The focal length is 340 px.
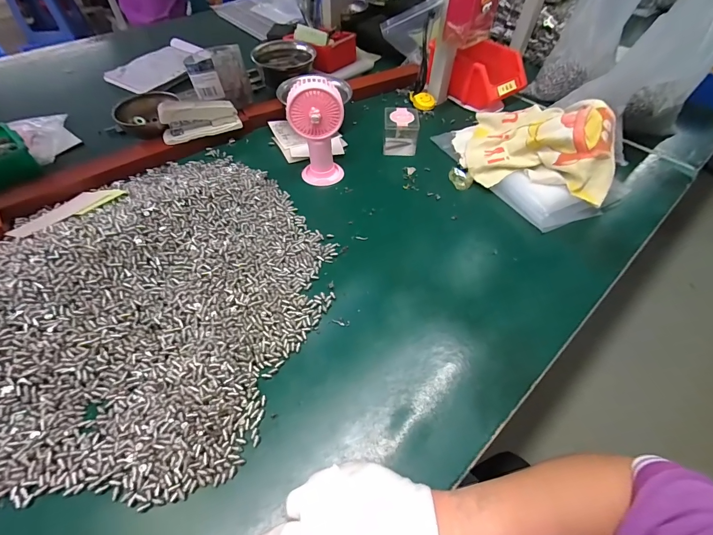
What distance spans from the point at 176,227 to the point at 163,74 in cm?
50.7

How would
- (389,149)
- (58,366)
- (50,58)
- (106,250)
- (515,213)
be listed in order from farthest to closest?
(50,58), (389,149), (515,213), (106,250), (58,366)

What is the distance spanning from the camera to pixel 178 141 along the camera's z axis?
1.818 feet

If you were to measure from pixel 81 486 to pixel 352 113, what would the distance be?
2.121 ft

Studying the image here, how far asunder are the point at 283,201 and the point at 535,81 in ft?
1.915

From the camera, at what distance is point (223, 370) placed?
0.331m

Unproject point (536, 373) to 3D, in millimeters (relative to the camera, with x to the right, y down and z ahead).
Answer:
(190, 112, 358)

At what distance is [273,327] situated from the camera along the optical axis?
0.374m

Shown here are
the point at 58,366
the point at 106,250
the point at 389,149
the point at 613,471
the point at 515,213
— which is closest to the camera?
the point at 613,471

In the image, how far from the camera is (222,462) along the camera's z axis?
0.293 meters

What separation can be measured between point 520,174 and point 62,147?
0.757 metres

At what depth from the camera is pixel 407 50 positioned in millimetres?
744

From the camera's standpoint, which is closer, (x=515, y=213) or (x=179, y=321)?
(x=179, y=321)

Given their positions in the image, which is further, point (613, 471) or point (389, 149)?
point (389, 149)

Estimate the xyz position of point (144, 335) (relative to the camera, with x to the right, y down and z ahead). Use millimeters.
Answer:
(-228, 73, 364)

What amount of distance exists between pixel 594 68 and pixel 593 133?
0.262 m

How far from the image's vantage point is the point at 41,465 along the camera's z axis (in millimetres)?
290

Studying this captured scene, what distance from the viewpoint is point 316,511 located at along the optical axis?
0.778ft

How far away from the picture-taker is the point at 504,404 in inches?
13.21

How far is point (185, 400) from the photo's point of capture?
12.29 inches

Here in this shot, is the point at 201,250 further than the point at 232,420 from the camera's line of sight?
Yes

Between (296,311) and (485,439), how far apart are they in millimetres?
231

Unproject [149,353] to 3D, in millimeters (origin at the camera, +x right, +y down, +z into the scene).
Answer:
(-215, 89, 353)
